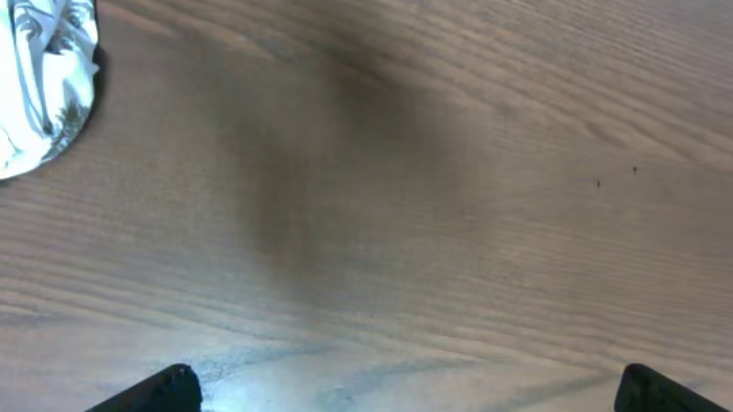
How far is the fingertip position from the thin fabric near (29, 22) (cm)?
roughly 25.9 cm
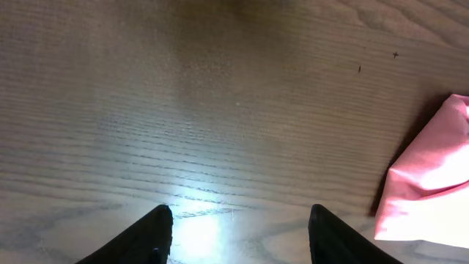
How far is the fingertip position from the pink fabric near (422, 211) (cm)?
roughly 24.4 cm
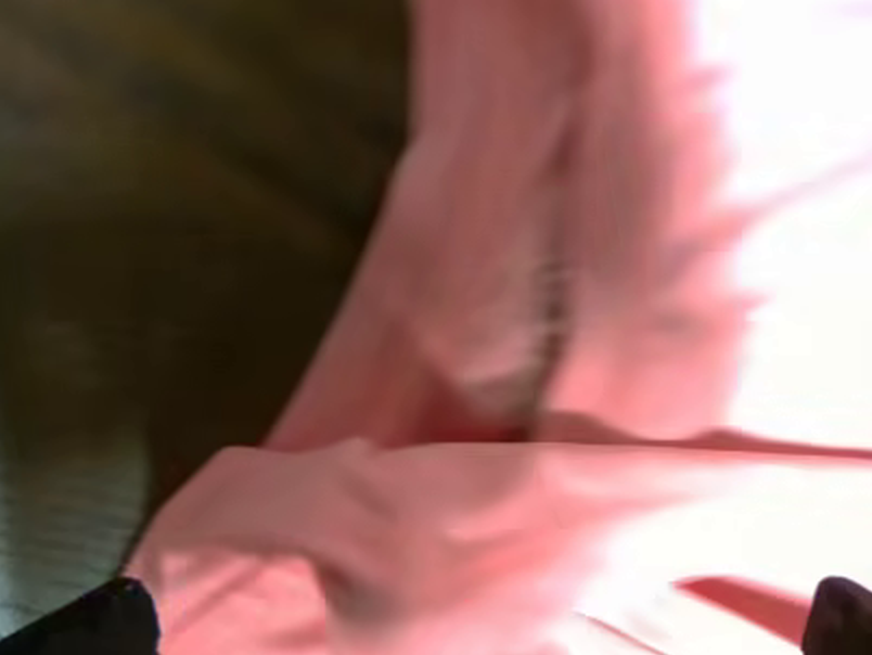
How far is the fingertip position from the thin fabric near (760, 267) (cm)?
roughly 11.1 cm
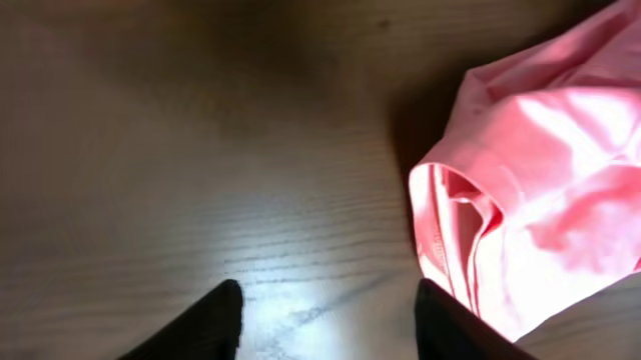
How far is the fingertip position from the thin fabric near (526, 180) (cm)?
roughly 13.9 cm
